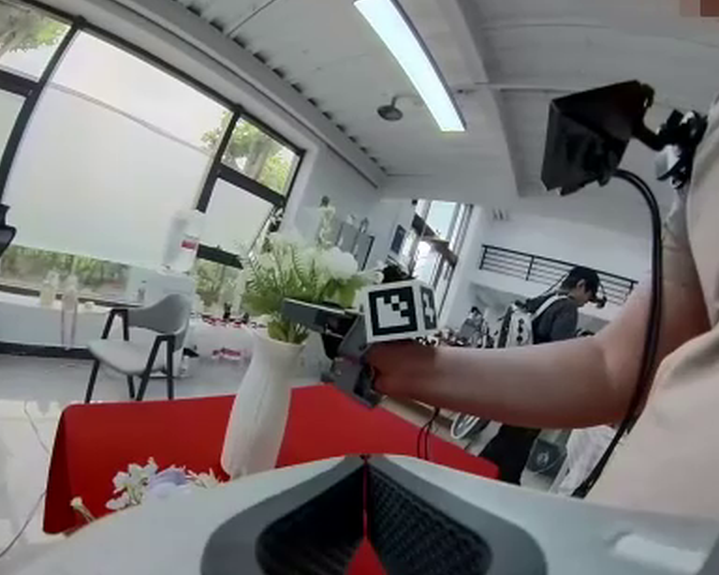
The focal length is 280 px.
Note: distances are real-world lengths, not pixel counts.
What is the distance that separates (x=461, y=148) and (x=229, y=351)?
3133 mm

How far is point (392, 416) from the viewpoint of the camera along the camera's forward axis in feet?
2.758

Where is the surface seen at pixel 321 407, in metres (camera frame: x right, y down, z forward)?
(-0.111, 0.340, 0.756)

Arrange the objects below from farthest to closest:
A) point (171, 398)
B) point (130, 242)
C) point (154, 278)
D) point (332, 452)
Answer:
point (130, 242), point (154, 278), point (171, 398), point (332, 452)

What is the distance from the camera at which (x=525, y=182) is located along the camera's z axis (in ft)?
9.410

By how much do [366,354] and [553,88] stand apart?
2183 mm

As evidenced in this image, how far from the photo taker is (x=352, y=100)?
256.2 centimetres

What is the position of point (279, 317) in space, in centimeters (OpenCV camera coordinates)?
(-11.0, 4.0, 38.1)

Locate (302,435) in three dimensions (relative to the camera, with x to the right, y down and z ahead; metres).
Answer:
(-0.130, 0.329, 0.575)

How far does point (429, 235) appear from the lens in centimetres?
454.4

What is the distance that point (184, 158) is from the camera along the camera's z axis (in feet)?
7.926

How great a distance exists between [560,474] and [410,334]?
245.0 cm

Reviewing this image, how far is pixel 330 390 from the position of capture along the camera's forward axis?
90.3 centimetres

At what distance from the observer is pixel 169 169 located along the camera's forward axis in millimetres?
2341

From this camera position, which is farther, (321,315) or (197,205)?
(197,205)

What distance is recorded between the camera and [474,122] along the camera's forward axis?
89.87 inches

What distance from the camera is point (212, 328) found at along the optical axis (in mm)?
2433

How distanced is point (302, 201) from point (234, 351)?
5.824ft

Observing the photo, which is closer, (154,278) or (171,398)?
(171,398)

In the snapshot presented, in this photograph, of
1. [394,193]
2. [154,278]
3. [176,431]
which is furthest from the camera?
[394,193]

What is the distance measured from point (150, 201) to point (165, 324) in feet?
4.719

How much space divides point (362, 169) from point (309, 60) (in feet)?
5.232

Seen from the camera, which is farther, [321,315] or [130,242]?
[130,242]
